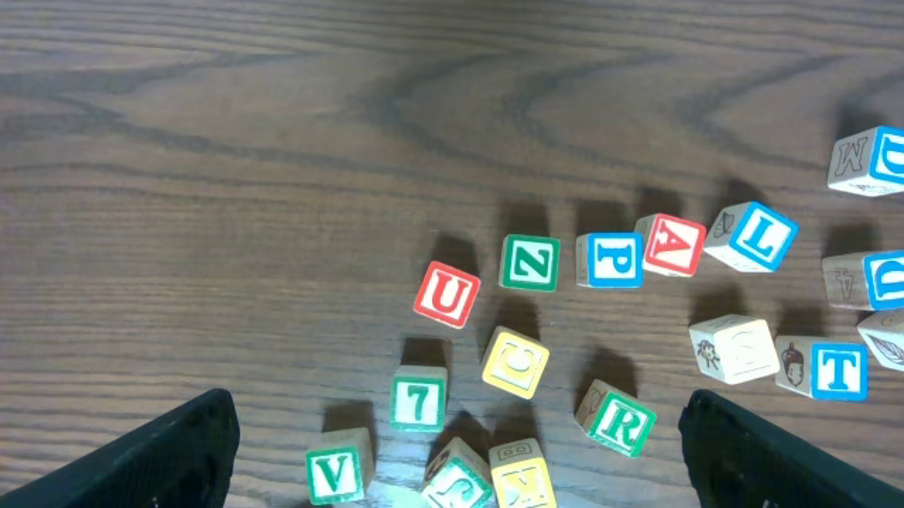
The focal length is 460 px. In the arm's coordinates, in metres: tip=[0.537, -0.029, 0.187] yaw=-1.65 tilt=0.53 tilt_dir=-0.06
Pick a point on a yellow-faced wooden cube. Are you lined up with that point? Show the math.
Yellow-faced wooden cube: pixel (516, 357)
Spot straight below the gripper: (455, 331)
Offset right in the image ≈ 0.034 m
Offset up in the image ≈ -0.011 m
Image right, in the arm's axes = (cos(yaw), sin(yaw)) = (cos(-1.65), sin(-1.65)) = (-0.079, -0.997)
Image up, in the arm's axes = (-sin(yaw), cos(yaw)) = (0.997, -0.079)
Move = offset right × image right + offset up × image up = 0.034 × (-0.079, -0.997) + (-0.011) × (0.997, -0.079) = (-0.014, -0.033) m
Target = tip + move = (0.537, -0.029) + (-0.014, -0.033) = (0.523, -0.062) m
Length of the move = √((-0.014)² + (-0.033)²) = 0.036 m
Lined up (within 0.02 m)? 0.036 ≥ 0.02, so no
